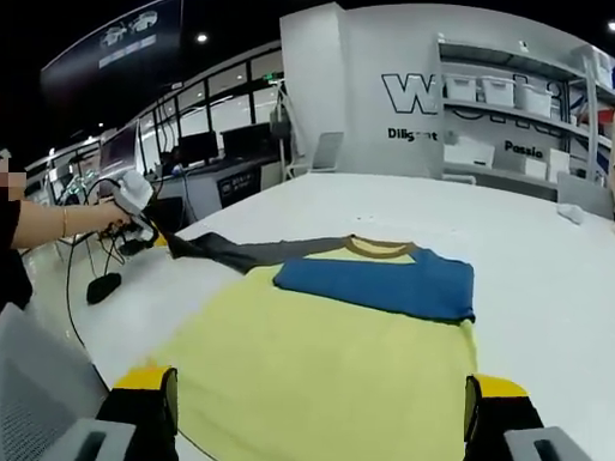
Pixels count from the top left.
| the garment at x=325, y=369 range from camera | 0.22 metres |
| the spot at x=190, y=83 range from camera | 3.82 metres |
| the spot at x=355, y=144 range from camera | 2.67 metres |
